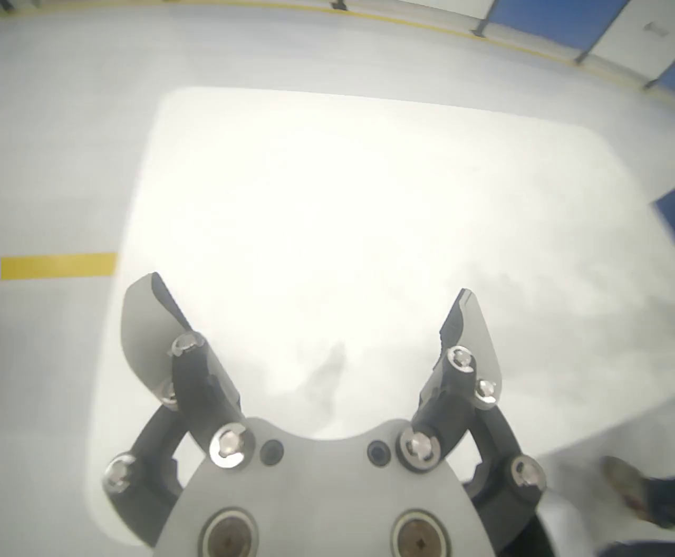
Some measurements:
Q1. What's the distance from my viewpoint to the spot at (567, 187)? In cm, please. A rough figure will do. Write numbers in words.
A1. Forty-five centimetres.

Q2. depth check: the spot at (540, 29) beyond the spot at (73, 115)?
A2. Yes.

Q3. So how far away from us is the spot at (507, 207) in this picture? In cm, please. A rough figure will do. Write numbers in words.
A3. Forty centimetres.

